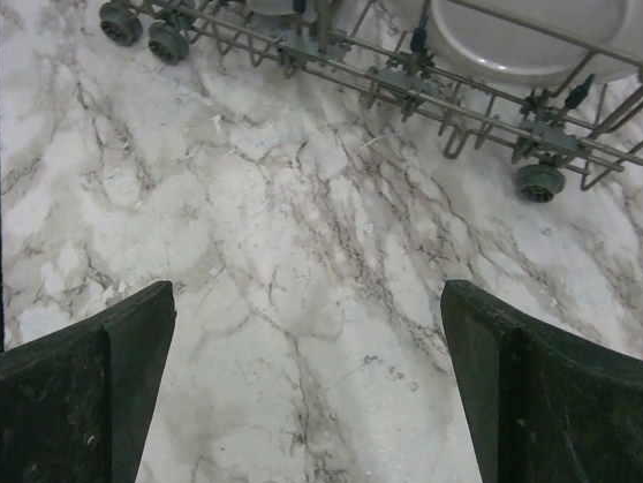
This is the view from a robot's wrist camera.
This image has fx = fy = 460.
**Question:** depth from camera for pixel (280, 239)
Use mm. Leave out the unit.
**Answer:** 352

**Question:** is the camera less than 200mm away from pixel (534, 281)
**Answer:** Nope

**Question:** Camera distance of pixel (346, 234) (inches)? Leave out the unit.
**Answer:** 14.0

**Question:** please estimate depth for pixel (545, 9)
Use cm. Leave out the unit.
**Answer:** 25.5

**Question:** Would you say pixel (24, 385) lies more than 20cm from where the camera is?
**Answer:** Nope

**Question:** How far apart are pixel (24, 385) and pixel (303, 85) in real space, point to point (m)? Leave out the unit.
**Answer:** 0.361

